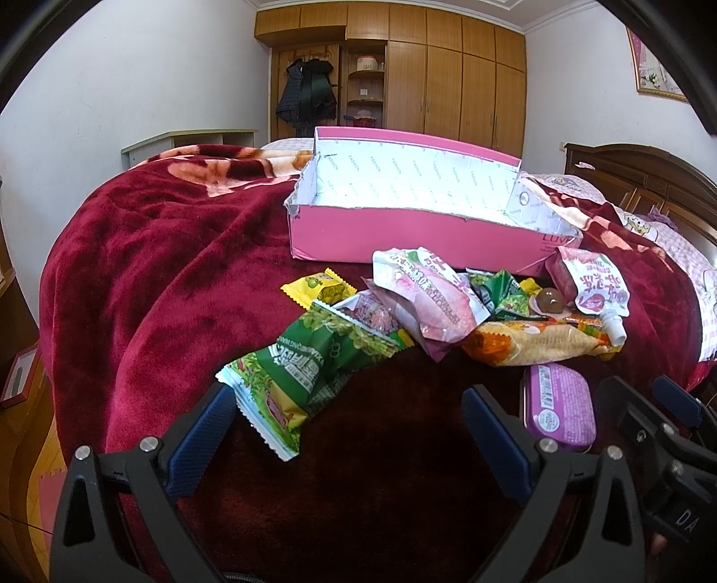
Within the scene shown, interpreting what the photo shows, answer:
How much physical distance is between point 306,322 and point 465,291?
0.10 metres

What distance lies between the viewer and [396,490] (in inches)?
3.63

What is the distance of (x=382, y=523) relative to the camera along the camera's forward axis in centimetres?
8.2

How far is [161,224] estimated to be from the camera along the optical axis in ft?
0.71

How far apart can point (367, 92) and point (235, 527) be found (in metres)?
3.58

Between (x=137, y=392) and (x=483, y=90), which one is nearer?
(x=137, y=392)

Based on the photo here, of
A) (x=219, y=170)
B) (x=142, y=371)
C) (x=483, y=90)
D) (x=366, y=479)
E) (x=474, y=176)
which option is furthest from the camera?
(x=483, y=90)

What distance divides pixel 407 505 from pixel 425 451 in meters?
0.03

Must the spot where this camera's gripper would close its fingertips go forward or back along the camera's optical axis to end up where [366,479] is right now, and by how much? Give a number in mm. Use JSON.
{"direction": "back", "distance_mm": 34}

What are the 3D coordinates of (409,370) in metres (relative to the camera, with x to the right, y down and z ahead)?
(0.034, 0.035, 0.143)

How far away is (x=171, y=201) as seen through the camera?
27.1cm

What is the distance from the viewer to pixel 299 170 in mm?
558

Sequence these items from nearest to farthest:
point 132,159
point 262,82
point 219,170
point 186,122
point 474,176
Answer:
point 474,176
point 219,170
point 132,159
point 186,122
point 262,82

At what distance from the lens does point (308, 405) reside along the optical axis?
0.11m

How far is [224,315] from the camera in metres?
0.17

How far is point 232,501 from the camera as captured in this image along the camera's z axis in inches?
3.33

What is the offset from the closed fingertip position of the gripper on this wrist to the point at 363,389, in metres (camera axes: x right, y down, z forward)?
(0.009, 0.006, 0.001)

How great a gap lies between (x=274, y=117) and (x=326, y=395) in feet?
12.27

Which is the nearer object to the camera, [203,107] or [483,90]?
[203,107]

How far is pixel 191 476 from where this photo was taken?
6.4 centimetres

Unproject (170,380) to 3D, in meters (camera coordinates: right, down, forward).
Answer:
(-0.094, 0.039, 0.120)

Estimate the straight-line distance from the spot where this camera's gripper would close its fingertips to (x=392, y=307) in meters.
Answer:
0.05

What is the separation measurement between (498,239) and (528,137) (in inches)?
125.96

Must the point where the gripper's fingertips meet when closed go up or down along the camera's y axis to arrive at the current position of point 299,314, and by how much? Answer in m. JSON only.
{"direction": "up", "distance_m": 0.030}

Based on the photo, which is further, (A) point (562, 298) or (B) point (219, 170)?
(B) point (219, 170)

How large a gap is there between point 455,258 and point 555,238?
0.331 ft

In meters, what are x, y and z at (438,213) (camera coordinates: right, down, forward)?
(0.065, -0.066, 0.178)
